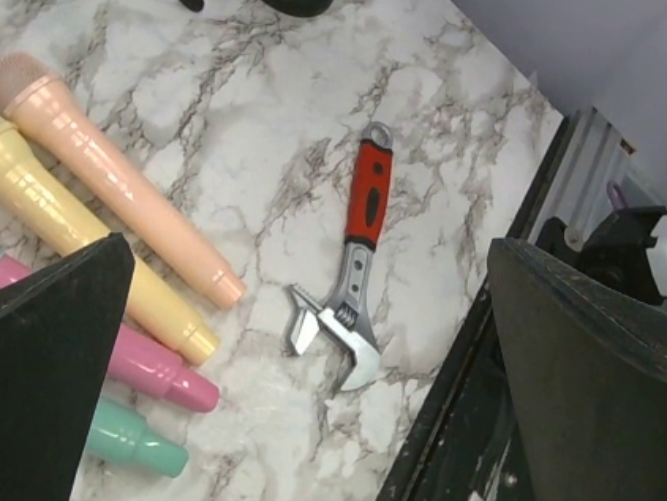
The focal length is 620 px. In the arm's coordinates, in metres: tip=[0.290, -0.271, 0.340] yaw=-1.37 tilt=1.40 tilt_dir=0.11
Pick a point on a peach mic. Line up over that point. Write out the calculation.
Peach mic: at (24, 87)
Where the gripper would land: (91, 420)
Gap right in the image ≈ -0.088 m
Gap up in the image ≈ 0.195 m
Image right, in the arm's axes = (cos(yaw), sin(yaw)) = (cos(-1.37), sin(-1.37)) = (0.199, -0.980)
Image up, in the arm's axes = (-sin(yaw), cos(yaw)) = (0.980, 0.199)
Move = gap right × image right + gap up × image up = -0.088 × (0.199, -0.980) + 0.195 × (0.980, 0.199) = (0.174, 0.125) m
Goal = tip + move = (0.290, -0.271) + (0.174, 0.125) = (0.464, -0.146) m
Length of the move = √(0.174² + 0.125²) = 0.214 m
Lined up to begin with (within 0.02 m)? 0.214 ≥ 0.02, so no
